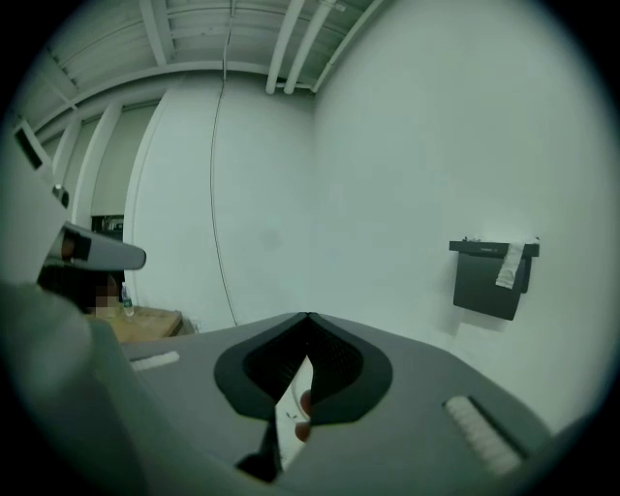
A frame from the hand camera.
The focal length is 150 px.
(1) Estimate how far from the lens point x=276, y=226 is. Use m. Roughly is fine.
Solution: 1.11 m
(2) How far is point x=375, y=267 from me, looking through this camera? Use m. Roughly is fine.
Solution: 0.57 m
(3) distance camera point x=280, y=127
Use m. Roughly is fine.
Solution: 1.09 m
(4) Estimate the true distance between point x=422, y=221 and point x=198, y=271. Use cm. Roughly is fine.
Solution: 132 cm
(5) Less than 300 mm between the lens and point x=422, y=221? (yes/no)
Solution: No
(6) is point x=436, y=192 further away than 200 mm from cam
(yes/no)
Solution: Yes
